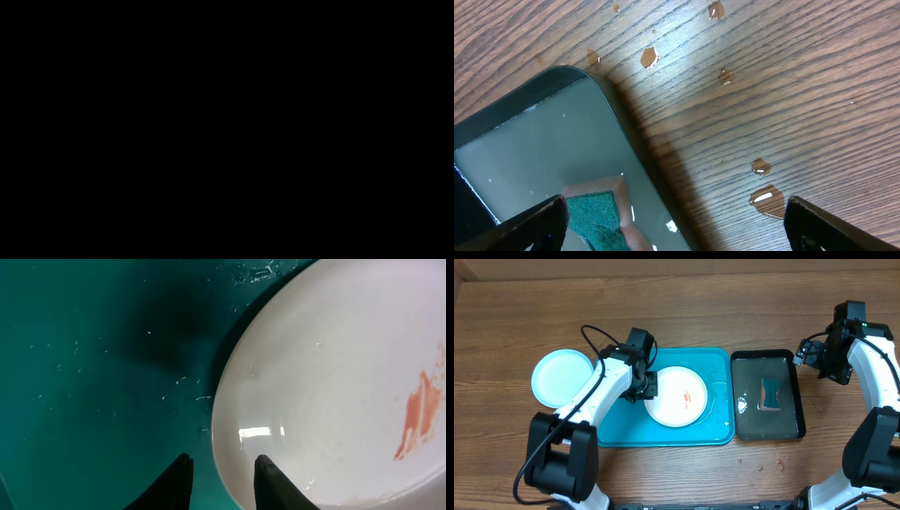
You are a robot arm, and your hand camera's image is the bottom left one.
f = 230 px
Query: What's the approach distance from the fingertips to the turquoise tray near <84, 363> (centimeters)? Return JSON.
Result: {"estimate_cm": 4.3}
Query: the 3d offset from hand to the white plate near <334, 363> in hand frame
Report lengths in centimeters. Return JSON. Positive means right and down and forward.
Result: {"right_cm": 6.2, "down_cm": -2.8, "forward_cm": 4.6}
Query: how much to nudge the hand left or right for the turquoise tray near <84, 363>
Report lengths in centimeters. Return JSON. Count right as positive.
Result: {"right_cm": -7.4}
